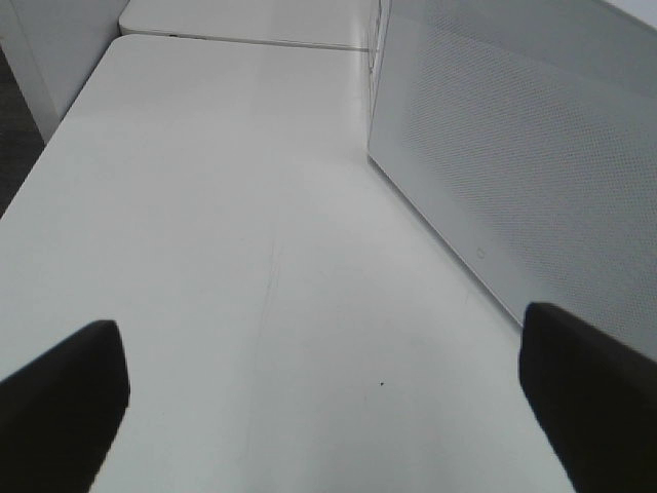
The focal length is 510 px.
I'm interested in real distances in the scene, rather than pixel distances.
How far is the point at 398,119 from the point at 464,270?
0.15 metres

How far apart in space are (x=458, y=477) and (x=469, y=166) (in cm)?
22.8

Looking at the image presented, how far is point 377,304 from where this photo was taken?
0.43m

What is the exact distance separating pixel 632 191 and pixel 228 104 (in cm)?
45.5

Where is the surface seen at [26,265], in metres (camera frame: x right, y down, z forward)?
(-0.258, 0.036, 0.440)

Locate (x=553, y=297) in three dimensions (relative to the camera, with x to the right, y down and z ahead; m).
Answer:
(0.166, 0.054, 0.373)

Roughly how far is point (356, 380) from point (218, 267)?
0.514 ft

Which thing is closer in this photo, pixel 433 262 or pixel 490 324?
pixel 490 324

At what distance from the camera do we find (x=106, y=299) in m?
0.42

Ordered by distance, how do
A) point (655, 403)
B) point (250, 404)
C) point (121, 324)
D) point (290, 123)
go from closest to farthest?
point (655, 403) < point (250, 404) < point (121, 324) < point (290, 123)

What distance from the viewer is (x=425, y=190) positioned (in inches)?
19.07

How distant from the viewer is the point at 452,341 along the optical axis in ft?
1.34

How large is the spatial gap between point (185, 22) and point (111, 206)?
0.38 m

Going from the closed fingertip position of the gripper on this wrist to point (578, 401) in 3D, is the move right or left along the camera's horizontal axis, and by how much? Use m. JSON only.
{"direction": "right", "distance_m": 0.049}

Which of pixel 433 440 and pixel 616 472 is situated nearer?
pixel 616 472

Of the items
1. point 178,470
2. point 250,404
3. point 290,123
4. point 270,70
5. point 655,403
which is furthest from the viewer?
point 270,70

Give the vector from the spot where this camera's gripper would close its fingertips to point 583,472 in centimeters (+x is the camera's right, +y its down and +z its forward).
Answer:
(5.0, 1.6, -2.2)

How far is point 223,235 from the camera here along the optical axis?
47.3 cm

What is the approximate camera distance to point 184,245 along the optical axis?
463 mm

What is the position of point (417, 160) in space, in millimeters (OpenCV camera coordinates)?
(86, -60, 479)

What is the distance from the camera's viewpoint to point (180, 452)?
342 mm

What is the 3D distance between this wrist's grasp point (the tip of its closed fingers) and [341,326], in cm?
29.7

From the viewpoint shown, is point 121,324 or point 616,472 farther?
point 121,324

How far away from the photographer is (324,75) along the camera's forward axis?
667mm

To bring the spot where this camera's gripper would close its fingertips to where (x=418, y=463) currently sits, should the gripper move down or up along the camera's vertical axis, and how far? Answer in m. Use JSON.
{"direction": "down", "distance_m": 0.129}

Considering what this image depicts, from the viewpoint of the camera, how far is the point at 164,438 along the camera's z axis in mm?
348

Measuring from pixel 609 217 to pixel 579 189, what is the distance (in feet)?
0.08
